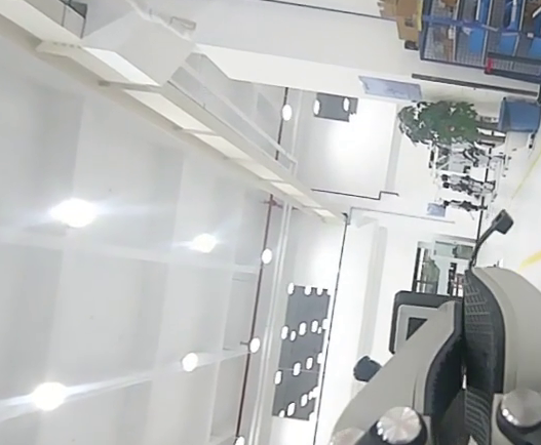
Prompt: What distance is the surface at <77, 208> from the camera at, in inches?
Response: 243.2 inches.

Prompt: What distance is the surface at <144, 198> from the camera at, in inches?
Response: 270.9 inches.

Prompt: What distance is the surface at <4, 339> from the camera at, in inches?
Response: 209.6 inches.

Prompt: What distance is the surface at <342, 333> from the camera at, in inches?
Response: 308.8 inches.

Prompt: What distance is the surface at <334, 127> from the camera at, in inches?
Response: 317.2 inches.

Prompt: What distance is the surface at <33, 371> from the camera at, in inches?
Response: 215.3 inches.

